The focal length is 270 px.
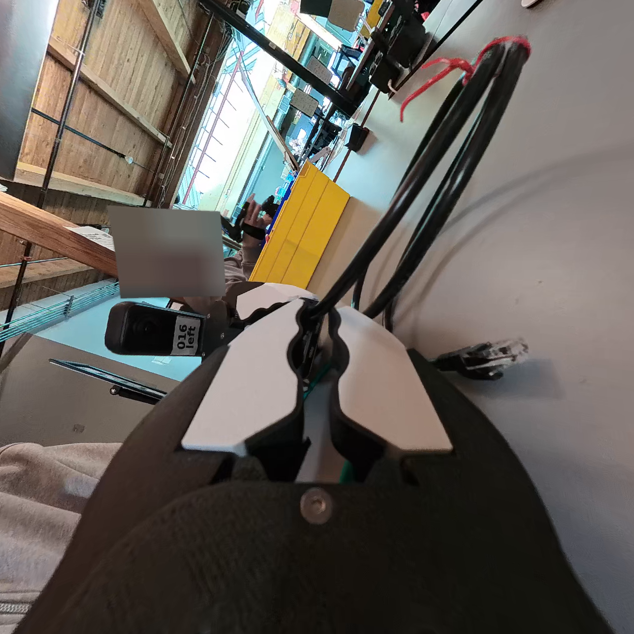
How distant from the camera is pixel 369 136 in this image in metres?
0.602

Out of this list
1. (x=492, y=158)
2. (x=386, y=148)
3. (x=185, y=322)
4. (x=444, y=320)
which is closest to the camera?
(x=444, y=320)

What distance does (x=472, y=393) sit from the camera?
12.8 cm

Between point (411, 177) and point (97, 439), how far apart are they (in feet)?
17.469

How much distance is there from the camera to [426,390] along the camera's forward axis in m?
0.080

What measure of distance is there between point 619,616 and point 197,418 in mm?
117

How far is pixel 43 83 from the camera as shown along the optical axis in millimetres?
2784

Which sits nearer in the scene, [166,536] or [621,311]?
[166,536]

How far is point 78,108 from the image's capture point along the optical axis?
3348 mm

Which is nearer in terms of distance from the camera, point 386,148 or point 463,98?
point 463,98

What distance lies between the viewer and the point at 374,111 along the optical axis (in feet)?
2.154

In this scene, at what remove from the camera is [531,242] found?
0.132m

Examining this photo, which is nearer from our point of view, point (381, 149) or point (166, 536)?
point (166, 536)

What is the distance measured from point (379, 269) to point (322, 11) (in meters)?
2.916

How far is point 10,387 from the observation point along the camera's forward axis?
360.1cm

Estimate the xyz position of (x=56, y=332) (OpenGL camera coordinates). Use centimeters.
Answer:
(-355.0, -21.9, -374.3)

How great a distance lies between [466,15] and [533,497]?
1.838 feet

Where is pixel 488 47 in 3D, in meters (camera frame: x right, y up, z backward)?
(0.150, 0.234, -0.236)

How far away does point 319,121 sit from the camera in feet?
12.816

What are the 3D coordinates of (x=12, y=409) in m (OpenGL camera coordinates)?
(-4.062, -1.242, -3.666)

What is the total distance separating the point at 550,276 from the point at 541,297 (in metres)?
0.011

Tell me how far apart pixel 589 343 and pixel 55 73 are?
183.78 inches

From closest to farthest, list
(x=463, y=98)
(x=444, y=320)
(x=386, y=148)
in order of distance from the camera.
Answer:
1. (x=463, y=98)
2. (x=444, y=320)
3. (x=386, y=148)
